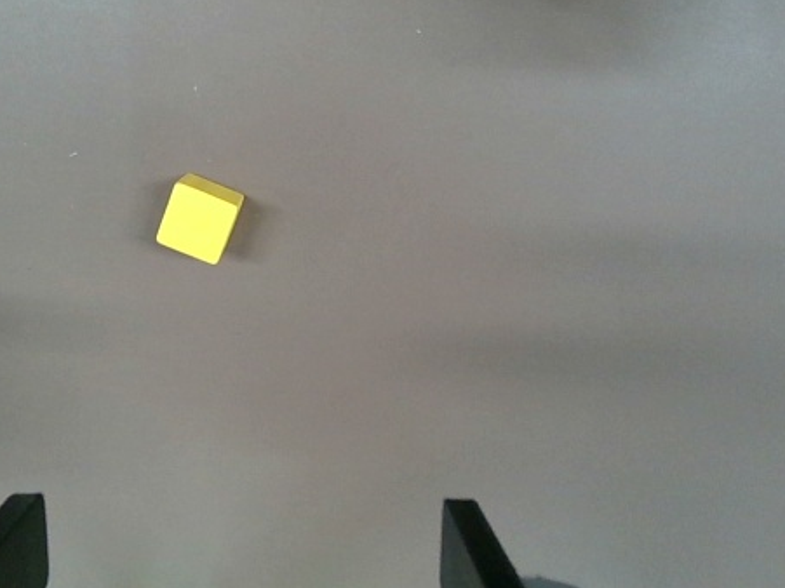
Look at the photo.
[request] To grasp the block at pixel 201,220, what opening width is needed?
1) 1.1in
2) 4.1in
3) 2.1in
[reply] 3
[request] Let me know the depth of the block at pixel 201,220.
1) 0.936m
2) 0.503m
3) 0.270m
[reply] 2
